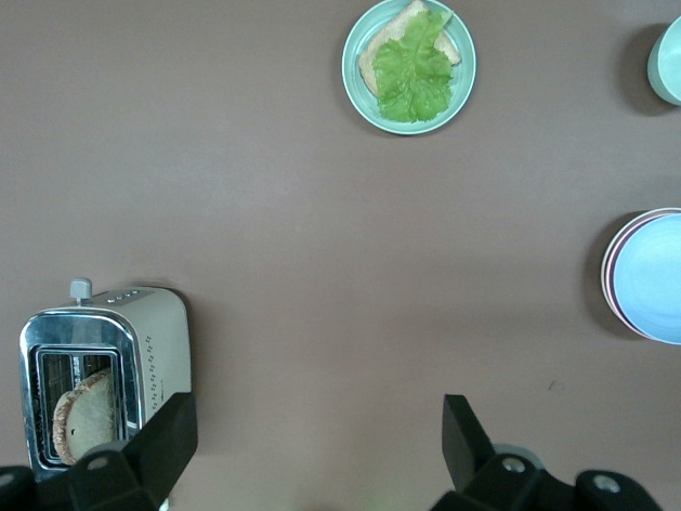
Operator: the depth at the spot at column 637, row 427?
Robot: About 27.3 inches.
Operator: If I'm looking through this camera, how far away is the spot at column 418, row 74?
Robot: About 24.3 inches.
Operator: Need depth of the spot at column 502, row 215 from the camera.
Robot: About 26.2 inches.
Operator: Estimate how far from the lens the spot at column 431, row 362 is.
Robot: About 27.2 inches.
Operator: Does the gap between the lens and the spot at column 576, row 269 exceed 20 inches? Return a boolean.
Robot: True
